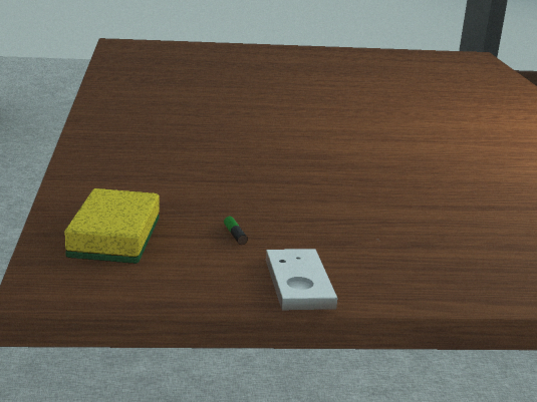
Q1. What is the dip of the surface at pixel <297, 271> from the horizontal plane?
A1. 0 degrees

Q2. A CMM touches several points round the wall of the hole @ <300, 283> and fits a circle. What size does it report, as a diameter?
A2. 2.3cm

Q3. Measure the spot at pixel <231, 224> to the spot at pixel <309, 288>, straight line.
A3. 13.5cm

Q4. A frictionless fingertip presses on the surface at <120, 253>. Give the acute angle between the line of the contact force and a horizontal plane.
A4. 3 degrees

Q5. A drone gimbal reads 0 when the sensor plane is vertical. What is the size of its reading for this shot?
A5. 23 degrees

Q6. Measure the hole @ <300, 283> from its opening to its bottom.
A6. 0.4cm

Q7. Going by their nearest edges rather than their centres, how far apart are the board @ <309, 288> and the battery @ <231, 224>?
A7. 3.5cm

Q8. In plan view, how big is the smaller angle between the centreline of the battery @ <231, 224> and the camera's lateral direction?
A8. 70 degrees

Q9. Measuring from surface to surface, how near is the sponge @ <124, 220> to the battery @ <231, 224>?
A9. 6.5cm

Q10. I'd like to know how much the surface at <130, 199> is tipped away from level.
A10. 0 degrees

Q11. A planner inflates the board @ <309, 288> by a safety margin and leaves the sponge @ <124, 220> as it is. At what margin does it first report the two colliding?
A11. 11.1cm

